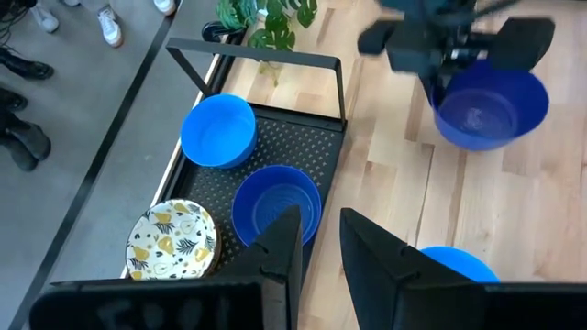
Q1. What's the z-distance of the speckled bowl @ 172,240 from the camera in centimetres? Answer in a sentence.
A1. Judging by eye, the speckled bowl @ 172,240 is 41.9 centimetres from the camera.

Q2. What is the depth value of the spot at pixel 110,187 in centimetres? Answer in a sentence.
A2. From the viewpoint of this photo, the spot at pixel 110,187 is 152.8 centimetres away.

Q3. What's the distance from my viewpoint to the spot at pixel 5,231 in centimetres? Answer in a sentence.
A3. The camera depth at the spot at pixel 5,231 is 157.9 centimetres.

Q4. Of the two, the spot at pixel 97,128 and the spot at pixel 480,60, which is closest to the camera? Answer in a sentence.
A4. In the comparison between the spot at pixel 97,128 and the spot at pixel 480,60, the closer to the camera is the spot at pixel 480,60.

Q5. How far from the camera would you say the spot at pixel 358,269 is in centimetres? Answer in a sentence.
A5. From the lens, the spot at pixel 358,269 is about 8.2 centimetres away.

